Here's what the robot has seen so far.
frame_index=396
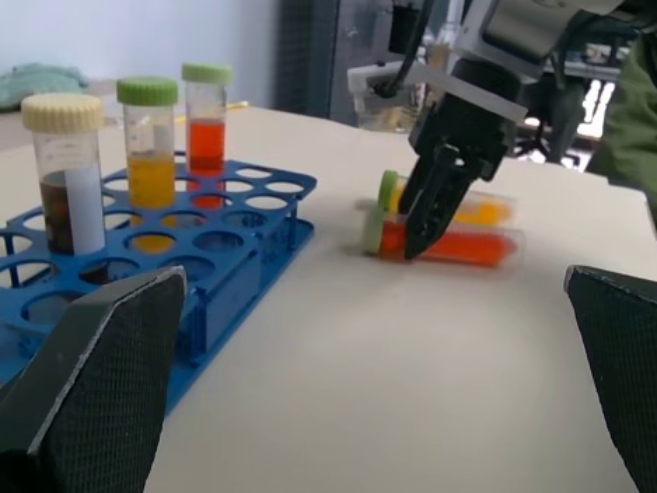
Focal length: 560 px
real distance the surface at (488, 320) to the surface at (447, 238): 8.2 centimetres
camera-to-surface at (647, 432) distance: 7.7 centimetres
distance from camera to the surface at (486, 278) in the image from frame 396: 38.7 centimetres
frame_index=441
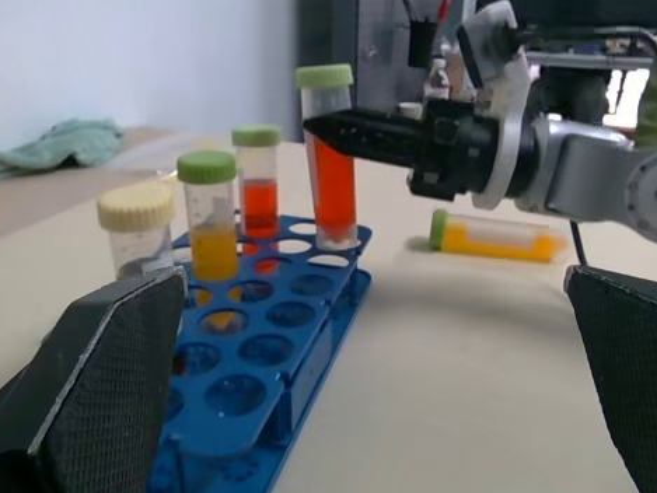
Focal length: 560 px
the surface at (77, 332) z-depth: 7.0 centimetres
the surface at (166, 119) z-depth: 95.4 centimetres
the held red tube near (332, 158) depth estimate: 35.4 centimetres
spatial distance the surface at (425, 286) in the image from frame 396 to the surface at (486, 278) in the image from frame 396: 5.1 centimetres
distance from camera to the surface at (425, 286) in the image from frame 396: 36.7 centimetres
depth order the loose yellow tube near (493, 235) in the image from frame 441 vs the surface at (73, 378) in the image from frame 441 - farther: The loose yellow tube near (493, 235) in the image from frame 441
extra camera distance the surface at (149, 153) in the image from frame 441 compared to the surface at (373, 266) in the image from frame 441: 30.7 centimetres
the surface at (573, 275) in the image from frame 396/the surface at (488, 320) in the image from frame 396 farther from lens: The surface at (488, 320) in the image from frame 396
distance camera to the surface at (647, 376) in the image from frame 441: 7.7 centimetres
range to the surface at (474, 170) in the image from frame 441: 32.8 centimetres
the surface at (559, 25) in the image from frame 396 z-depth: 32.8 centimetres
